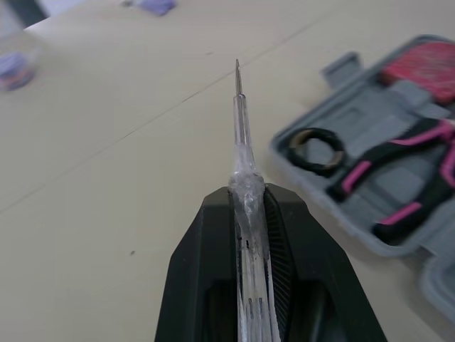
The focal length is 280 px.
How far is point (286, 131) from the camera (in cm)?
22.4
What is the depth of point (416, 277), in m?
0.158
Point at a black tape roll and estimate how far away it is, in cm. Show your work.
Pixel: (325, 135)
Edges: (290, 139), (343, 160)
Size in pixels = √((343 - 290)² + (160 - 139)²) = 57 px
Actual size ≈ 4.3 cm
Distance = focal length · actual size / size in pixels = 280 · 4.3 / 57 = 21.1 cm
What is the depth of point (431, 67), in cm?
22.9
